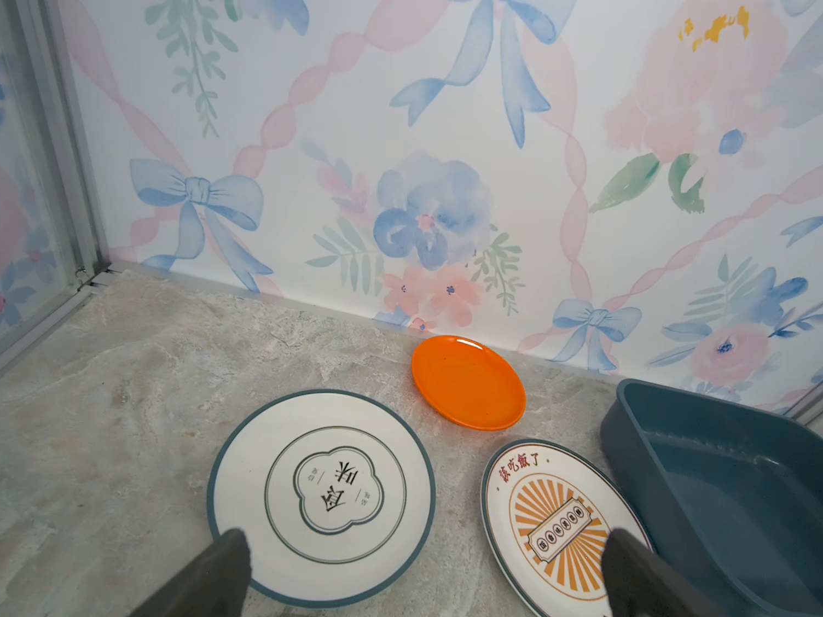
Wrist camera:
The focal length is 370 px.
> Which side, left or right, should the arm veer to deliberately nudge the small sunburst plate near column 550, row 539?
right
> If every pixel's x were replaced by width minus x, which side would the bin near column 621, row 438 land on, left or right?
left
